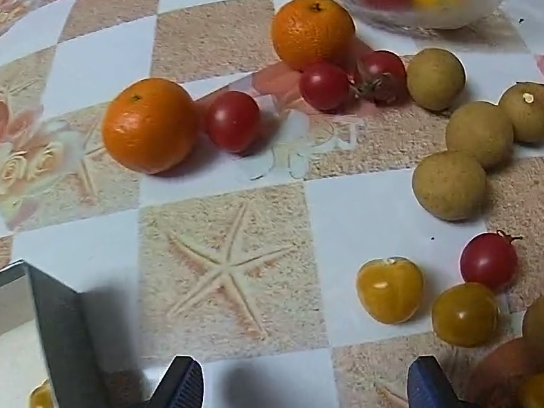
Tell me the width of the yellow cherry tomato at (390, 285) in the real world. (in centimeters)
~2.1cm
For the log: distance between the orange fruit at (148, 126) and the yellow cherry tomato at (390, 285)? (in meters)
~0.100m
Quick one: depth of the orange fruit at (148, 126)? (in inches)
~5.6in
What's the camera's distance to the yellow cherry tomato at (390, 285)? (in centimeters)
~12.9cm
